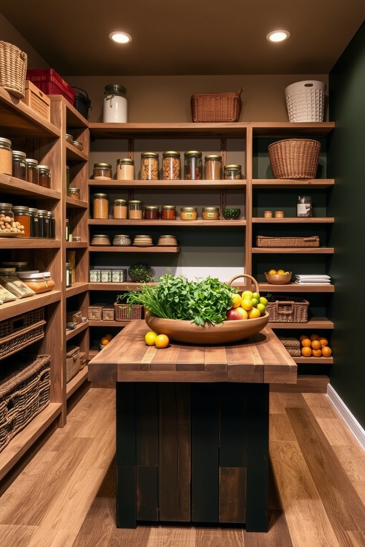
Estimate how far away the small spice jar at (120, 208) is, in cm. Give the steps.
Endpoints: (120, 199), (120, 219)
Physical size ≈ 17.6 cm
Size in the image = 219 - 199 = 20 px
Focal length ≈ 430 px
Distance from the camera = focal length * physical size / size in the image = 430 * 17.6 / 20 = 378.4 cm
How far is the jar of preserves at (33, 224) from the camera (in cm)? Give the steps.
Endpoints: (32, 208), (34, 237)
Physical size ≈ 17.8 cm
Size in the image = sqrt((34 - 32)^2 + (237 - 208)^2) = 29 px
Distance from the camera = focal length * physical size / size in the image = 430 * 17.8 / 29 = 263.9 cm
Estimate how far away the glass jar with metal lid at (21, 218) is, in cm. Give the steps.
Endpoints: (20, 205), (25, 237)
Physical size ≈ 18.6 cm
Size in the image = sqrt((25 - 20)^2 + (237 - 205)^2) = 32 px
Distance from the camera = focal length * physical size / size in the image = 430 * 18.6 / 32 = 249.9 cm
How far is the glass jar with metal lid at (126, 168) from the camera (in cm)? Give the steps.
Endpoints: (125, 158), (125, 180)
Physical size ≈ 18.8 cm
Size in the image = 180 - 158 = 22 px
Distance from the camera = focal length * physical size / size in the image = 430 * 18.8 / 22 = 367.5 cm
